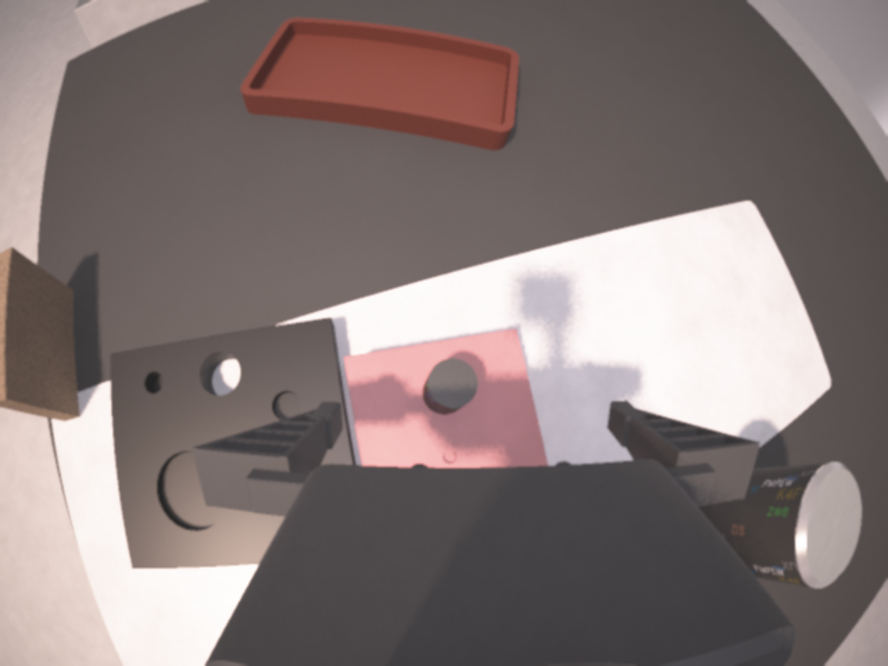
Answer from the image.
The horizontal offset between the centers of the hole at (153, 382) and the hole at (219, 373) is 4.5 centimetres.
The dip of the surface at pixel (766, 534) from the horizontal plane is 90 degrees.
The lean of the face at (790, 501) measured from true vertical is 0 degrees.
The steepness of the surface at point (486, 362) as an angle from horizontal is 0 degrees.
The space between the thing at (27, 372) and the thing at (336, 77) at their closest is 20.0 centimetres.
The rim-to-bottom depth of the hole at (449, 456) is 0.3 centimetres.
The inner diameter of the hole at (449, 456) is 0.7 centimetres.
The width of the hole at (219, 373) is 2.6 centimetres.
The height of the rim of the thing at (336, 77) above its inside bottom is 1.6 centimetres.
